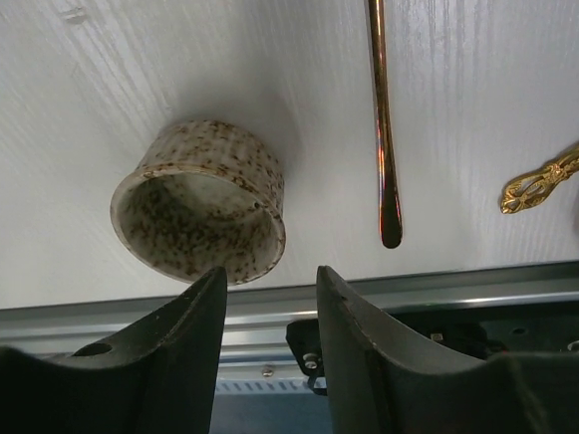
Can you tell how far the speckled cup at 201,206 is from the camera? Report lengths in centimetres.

19.7 cm

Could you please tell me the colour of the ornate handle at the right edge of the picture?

Gold

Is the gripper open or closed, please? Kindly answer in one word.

Open

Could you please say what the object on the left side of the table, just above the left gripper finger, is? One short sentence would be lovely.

It is a speckled cup.

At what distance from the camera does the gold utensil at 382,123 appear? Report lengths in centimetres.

16.0 cm

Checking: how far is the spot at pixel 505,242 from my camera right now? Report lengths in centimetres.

20.8 cm

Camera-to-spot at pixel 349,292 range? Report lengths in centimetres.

11.3 cm

